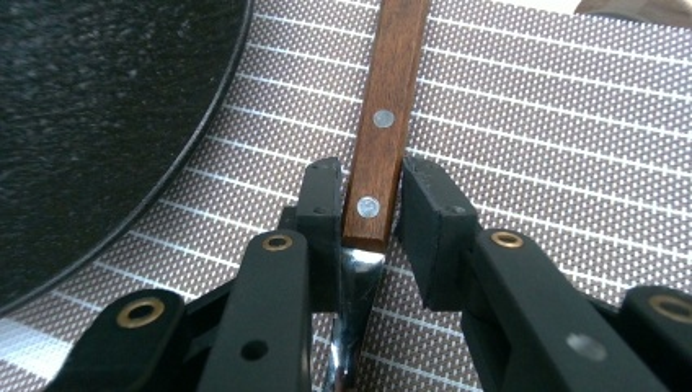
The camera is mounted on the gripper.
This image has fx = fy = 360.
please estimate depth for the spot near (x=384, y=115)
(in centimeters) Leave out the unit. 9.8
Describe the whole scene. A black gripper has its two fingers on either side of a wooden-handled metal utensil. The utensil is over a woven, grey-and-white surface with pale stripes. A dark, speckled round object, which may be a plate or pan, is on the left, and part of something wooden shows at the top right.
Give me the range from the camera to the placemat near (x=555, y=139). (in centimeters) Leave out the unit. 11.3
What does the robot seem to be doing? It seems to be picking up or putting down a utensil by its handle.
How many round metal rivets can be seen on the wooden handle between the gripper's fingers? Two rivets.
